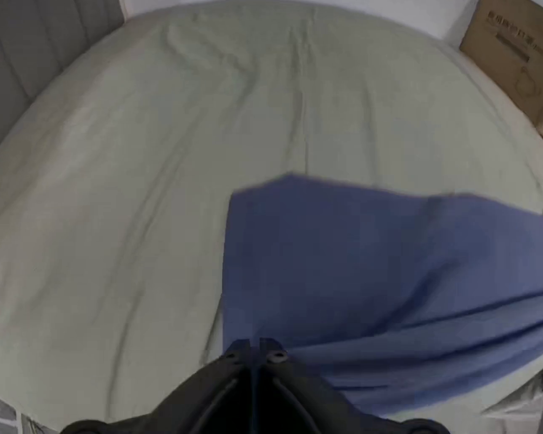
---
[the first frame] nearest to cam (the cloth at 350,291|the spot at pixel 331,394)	The spot at pixel 331,394.
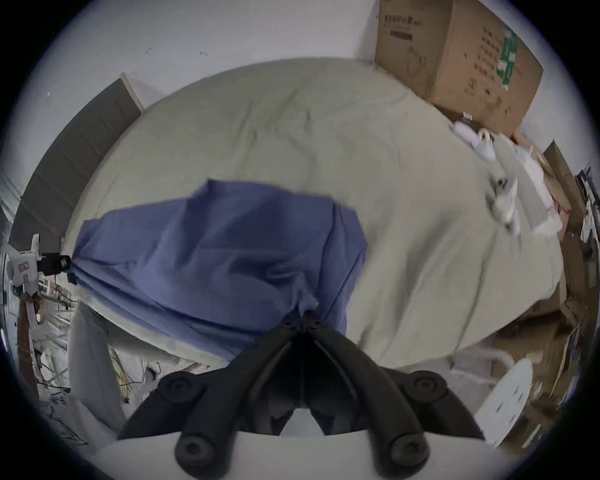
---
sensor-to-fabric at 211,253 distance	155 millimeters.
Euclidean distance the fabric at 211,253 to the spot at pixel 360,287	147 millimeters.
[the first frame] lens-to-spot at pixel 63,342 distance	116 millimeters.
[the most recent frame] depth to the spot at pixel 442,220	183 millimeters.
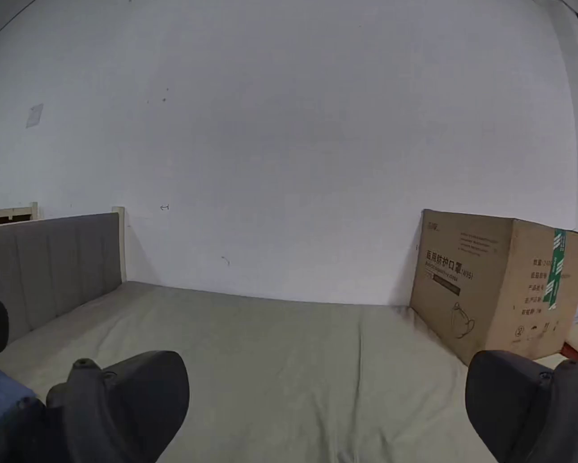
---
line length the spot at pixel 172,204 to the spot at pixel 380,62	1230 millimeters.
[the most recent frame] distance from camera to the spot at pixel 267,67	1066 millimeters.
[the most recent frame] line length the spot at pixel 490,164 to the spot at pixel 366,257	858 millimeters.
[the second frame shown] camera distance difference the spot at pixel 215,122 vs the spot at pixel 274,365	255 millimeters.
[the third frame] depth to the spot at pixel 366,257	1148 millimeters.
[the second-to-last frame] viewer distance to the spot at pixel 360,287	162 millimeters.
